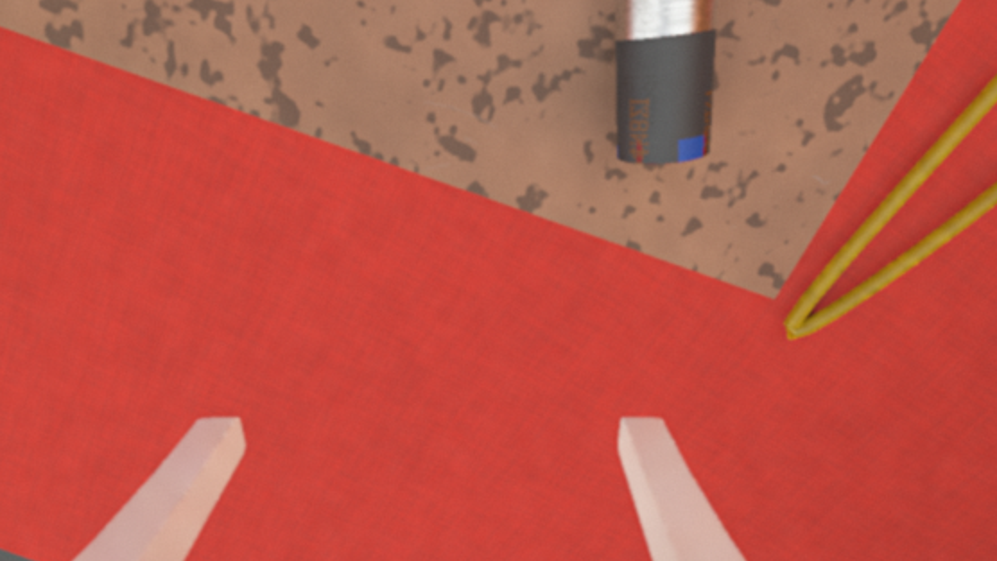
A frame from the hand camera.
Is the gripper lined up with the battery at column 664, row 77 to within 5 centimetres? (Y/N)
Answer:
N
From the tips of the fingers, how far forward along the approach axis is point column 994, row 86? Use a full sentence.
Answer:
The gripper's remaining advance to be level with point column 994, row 86 is 15.1 centimetres.
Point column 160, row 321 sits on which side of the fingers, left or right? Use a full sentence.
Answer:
With the gripper as reference, point column 160, row 321 sits to the left.
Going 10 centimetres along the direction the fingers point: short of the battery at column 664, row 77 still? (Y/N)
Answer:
Y
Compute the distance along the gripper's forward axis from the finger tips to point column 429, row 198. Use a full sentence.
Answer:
Counting only the direction the gripper points, point column 429, row 198 is ahead of the jaw tips by 15.5 centimetres.
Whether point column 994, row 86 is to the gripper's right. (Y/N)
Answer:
Y
